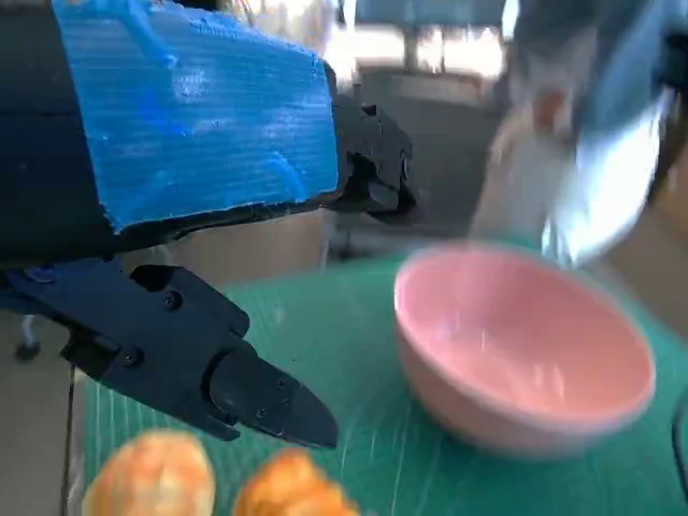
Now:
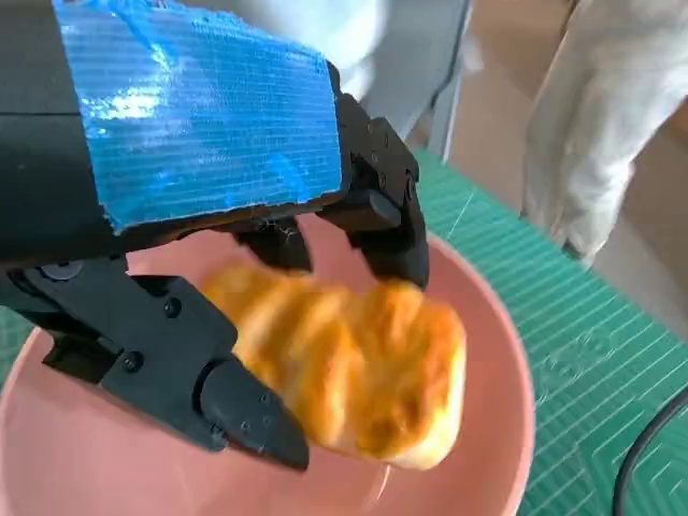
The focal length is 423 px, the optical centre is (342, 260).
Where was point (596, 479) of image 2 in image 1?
[667, 441]
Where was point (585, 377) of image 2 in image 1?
hidden
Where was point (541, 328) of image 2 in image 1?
hidden
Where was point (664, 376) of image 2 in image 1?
out of view
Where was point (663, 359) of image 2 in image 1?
out of view
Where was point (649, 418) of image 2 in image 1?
out of view
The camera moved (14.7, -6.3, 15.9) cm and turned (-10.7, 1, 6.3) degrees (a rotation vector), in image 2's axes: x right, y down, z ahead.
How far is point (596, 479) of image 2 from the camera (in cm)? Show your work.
Match in image 1: (667, 441)
Lens distortion: small
Without the rotation = (667, 441) rotated by (10.7, -1, -6.3) degrees = (652, 319)
Shift in y = 319 - 479 = -160 px
Pixels from centre = 319 - 260 = 59 px
Depth = (focal length * move down - pixels from centre * move ahead) / shift = (423 * (-6.3) - 59 * 15.9) / (-160) = (-2664.9 - 938.1) / (-160) = -3603 / (-160) = 22.5 cm
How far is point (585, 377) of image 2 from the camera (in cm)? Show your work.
Match in image 1: hidden, so can't triangulate
Depth ≈ 26.6 cm
